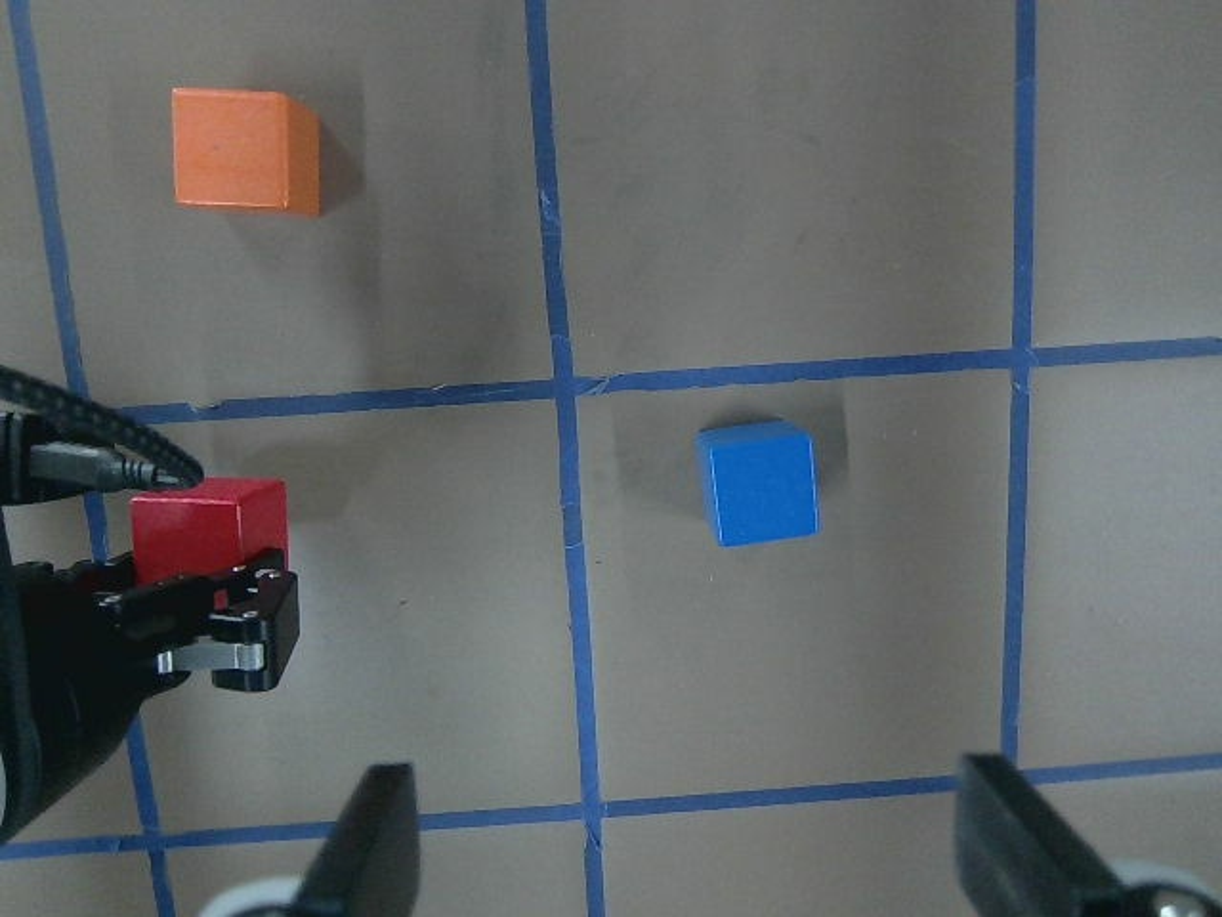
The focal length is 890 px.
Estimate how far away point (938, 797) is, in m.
0.502
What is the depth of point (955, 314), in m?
0.452
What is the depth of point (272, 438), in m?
0.453
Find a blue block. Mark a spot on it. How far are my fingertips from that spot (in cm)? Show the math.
Where the fingertips would meet: pixel (680, 778), depth ≈ 16.0 cm
Blue block: pixel (760, 484), depth ≈ 41.4 cm
Forward = object depth - fingertip depth = 41.4 - 16.0 = 25.4 cm
Right of the fingertips ≈ 5.6 cm
Down from the fingertips ≈ -4.6 cm
Total distance = √(forward² + right² + down²) = √(25.4² + 5.6² + (-4.6)²) = 26.4 cm
